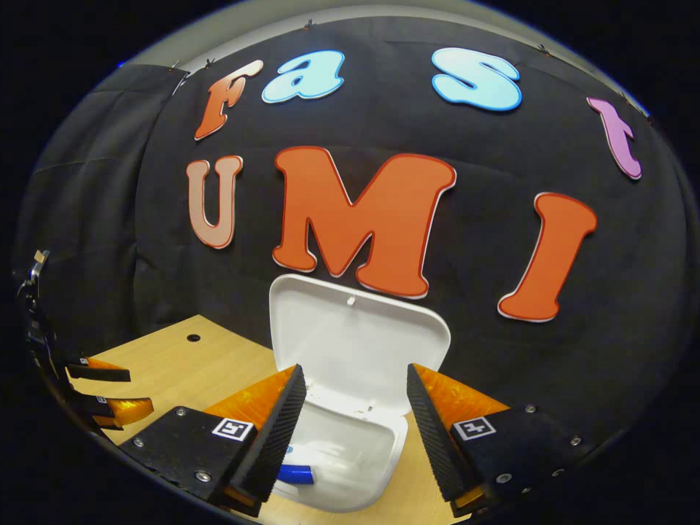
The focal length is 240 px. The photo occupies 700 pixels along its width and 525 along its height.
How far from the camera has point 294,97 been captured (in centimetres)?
40.7

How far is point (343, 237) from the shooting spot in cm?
46.0

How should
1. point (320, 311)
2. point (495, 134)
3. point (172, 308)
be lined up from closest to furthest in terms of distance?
point (320, 311) < point (495, 134) < point (172, 308)

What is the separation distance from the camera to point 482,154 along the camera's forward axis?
327 millimetres

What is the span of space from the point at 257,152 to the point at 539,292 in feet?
2.351

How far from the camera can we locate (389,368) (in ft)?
0.684

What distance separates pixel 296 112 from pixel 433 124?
0.985 ft

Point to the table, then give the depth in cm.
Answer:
[205,357], 59.2 cm

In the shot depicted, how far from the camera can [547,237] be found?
0.319m

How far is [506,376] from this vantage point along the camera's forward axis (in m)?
0.432

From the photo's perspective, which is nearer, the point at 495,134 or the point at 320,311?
the point at 320,311

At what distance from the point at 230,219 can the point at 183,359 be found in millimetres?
524

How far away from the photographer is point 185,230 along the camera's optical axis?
0.692m

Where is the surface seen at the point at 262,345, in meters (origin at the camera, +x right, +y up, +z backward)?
(-0.296, -0.315, -0.709)

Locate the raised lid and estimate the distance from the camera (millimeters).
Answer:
(359, 335), 213 millimeters

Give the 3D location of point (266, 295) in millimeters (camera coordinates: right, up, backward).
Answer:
(-230, -102, -611)

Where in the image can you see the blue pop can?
(296, 474)

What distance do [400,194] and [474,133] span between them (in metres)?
0.201

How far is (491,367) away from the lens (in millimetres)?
443

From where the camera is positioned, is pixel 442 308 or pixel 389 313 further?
pixel 442 308

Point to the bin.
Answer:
[389, 467]
